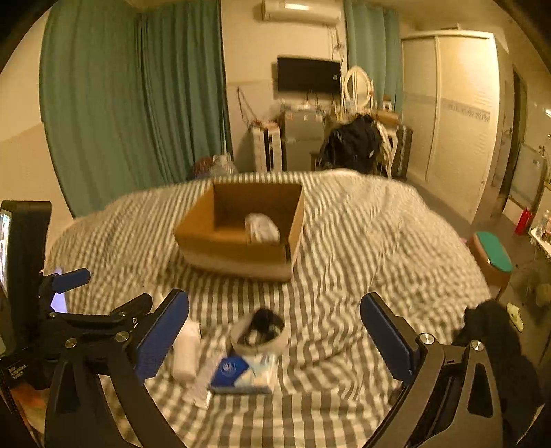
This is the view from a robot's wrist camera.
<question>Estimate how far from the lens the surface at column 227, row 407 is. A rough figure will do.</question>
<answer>17 centimetres</answer>
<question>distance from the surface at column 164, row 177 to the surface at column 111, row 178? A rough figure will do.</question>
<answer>109 centimetres</answer>
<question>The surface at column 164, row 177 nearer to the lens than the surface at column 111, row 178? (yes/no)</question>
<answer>no</answer>
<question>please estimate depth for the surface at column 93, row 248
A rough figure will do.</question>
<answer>41 centimetres</answer>
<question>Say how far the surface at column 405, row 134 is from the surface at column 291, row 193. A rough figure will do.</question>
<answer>245 centimetres</answer>
